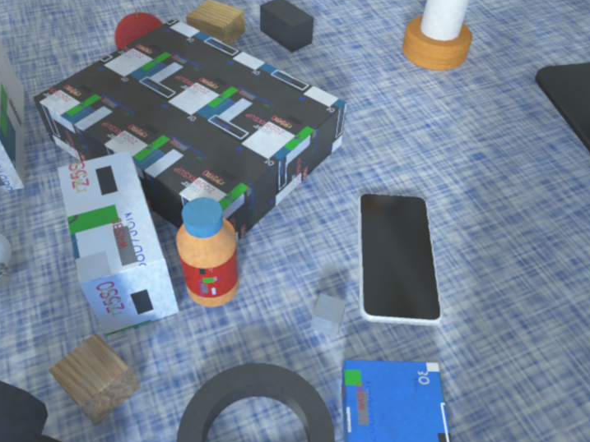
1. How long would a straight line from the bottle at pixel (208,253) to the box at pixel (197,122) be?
172 mm.
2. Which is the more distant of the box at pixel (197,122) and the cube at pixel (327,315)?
The box.
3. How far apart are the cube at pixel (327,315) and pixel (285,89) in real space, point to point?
253 mm.
